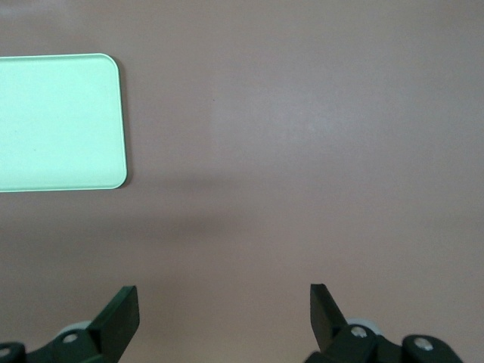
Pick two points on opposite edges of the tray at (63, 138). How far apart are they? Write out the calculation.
Actual size ≈ 26.8 cm
Edges: (59, 55), (63, 190)
Apparent size = √((63 − 59)² + (190 − 55)²) = 135 px
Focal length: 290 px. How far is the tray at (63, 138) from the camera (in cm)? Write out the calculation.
Distance = focal length × actual size / apparent size = 290 × 26.8 / 135 = 57.6 cm
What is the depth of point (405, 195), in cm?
59.2
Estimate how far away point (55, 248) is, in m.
0.62
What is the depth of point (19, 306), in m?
0.64
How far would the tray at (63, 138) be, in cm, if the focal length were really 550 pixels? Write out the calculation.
Distance = focal length × actual size / apparent size = 550 × 26.8 / 135 = 109.2 cm
